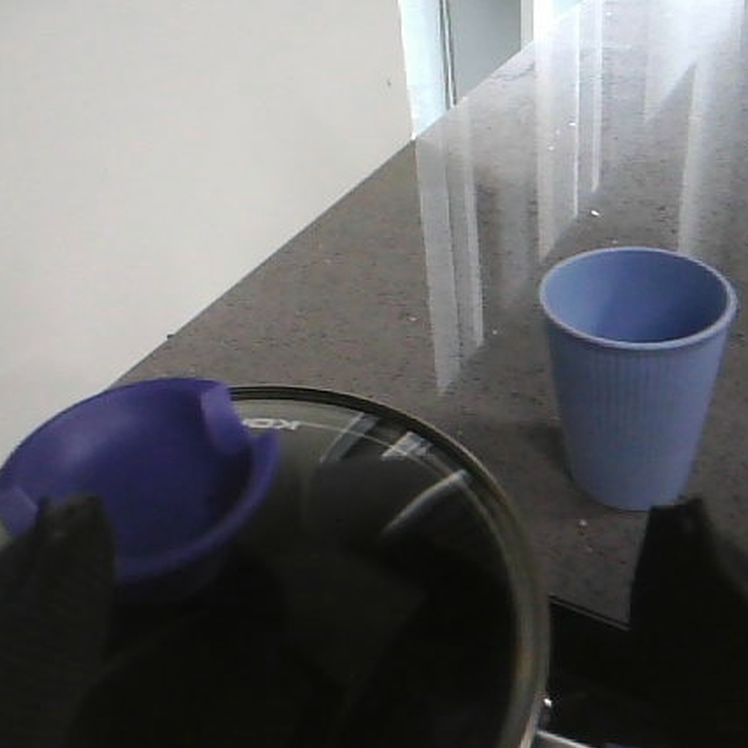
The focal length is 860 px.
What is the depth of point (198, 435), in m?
0.205
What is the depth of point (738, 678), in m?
0.087
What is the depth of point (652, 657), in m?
0.104
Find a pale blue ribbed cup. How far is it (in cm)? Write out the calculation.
Position in the image: (638, 315)
Edge pixels: (584, 490), (652, 249)
Span in pixels = √((652 − 584)² + (490 − 249)²) = 250 px
Real span ≈ 11.9 cm
Distance from the camera = focal length × real span / span in pixels = 860 × 11.9 / 250 = 40.9 cm
